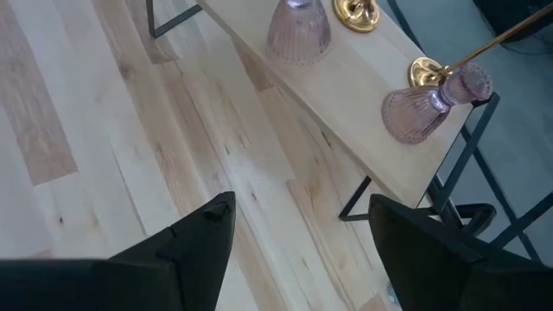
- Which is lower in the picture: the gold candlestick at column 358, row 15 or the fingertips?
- the fingertips
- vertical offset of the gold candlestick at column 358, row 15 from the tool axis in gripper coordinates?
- up: 96 mm
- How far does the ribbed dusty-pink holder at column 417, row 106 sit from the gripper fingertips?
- 253 mm
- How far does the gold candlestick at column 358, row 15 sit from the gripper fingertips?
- 317 mm
